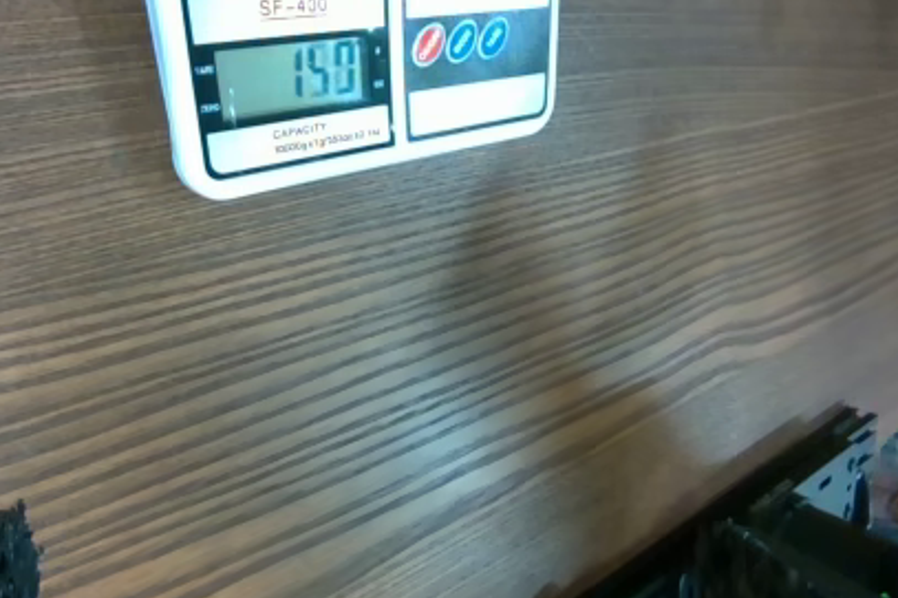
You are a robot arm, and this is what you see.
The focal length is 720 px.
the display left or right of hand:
Left.
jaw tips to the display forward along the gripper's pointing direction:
15.3 cm.
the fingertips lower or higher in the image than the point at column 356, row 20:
Lower.
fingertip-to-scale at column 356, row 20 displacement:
Left by 0.9 cm, then up by 5.3 cm, then forward by 16.5 cm.
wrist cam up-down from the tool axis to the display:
Up by 3.8 cm.
